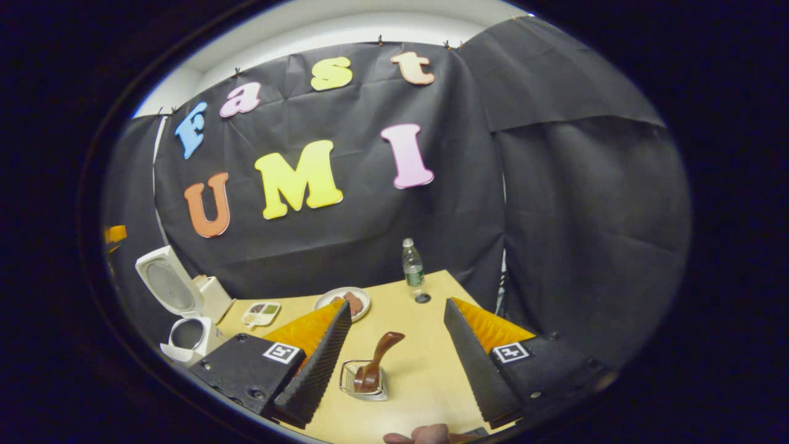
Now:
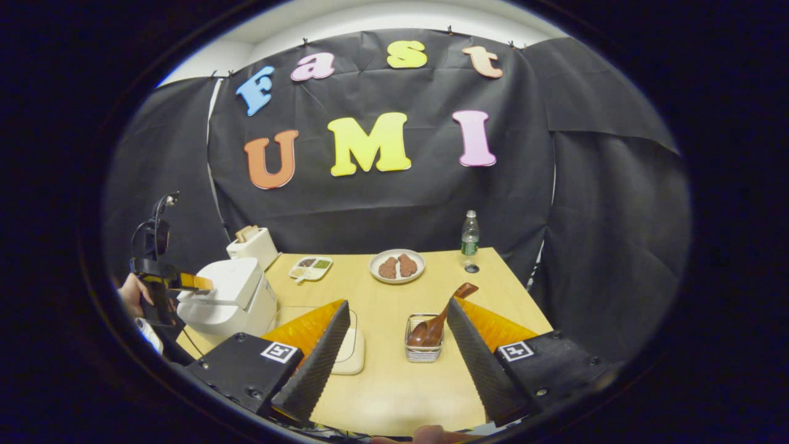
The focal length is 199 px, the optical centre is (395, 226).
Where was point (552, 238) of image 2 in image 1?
[513, 246]
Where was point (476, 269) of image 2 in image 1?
[427, 297]
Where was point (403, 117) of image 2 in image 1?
[329, 144]
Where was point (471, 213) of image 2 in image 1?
[407, 242]
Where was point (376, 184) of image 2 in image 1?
[310, 222]
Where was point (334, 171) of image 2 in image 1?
[266, 214]
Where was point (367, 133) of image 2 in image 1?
[294, 168]
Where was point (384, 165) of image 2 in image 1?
[314, 201]
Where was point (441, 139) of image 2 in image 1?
[371, 162]
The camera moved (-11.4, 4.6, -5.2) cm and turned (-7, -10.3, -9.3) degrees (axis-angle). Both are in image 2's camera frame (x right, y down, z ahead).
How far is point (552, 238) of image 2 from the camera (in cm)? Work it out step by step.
Match in image 1: (513, 246)
Lens distortion: too large to triangulate
Depth by eye: about 82.1 cm
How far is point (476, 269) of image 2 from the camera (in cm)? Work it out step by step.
Match in image 1: (427, 297)
Lens distortion: too large to triangulate
Depth by eye: about 64.9 cm
